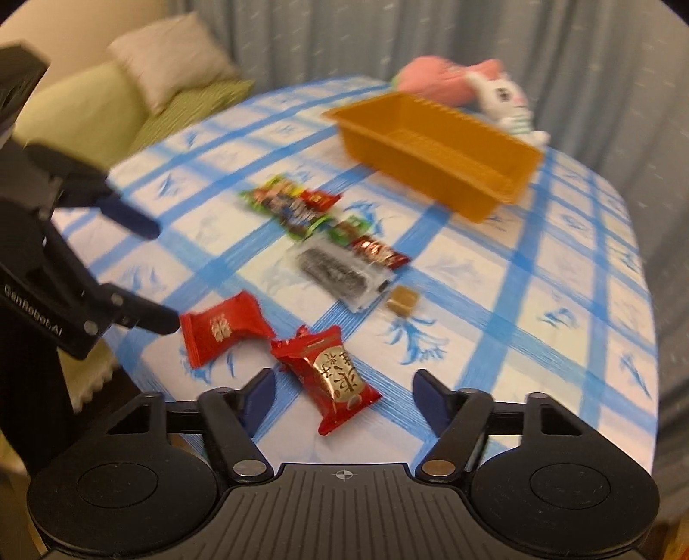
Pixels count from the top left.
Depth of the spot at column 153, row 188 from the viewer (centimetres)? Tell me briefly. Close to 36 centimetres.
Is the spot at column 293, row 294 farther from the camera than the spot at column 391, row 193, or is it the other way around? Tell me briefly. The farther one is the spot at column 391, row 193.
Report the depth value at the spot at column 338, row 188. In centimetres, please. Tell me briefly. Looks like 38 centimetres.
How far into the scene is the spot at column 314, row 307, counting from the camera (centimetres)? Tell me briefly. That's 27 centimetres.
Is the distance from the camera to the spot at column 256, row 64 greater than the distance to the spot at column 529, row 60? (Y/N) Y
